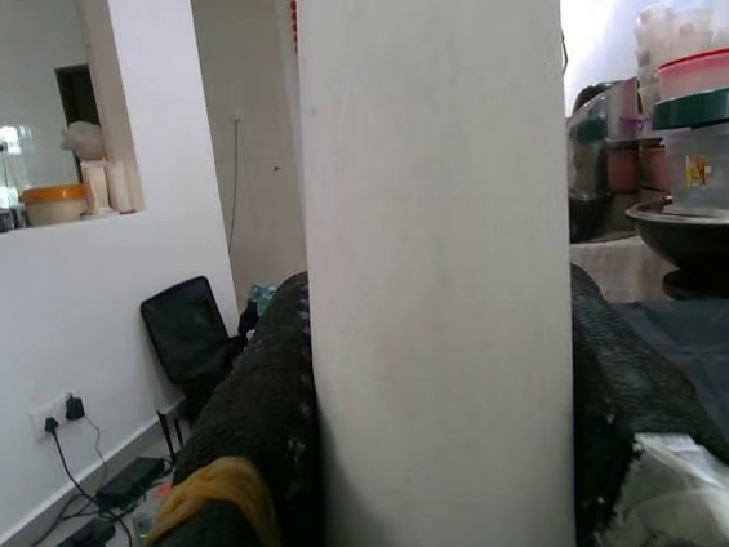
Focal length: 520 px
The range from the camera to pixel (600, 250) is 1090 millimetres.
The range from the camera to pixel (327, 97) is 60 millimetres.
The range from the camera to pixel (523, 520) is 59 millimetres.
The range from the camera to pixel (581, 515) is 60 millimetres.
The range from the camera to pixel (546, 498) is 60 millimetres.
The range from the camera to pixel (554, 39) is 60 millimetres.
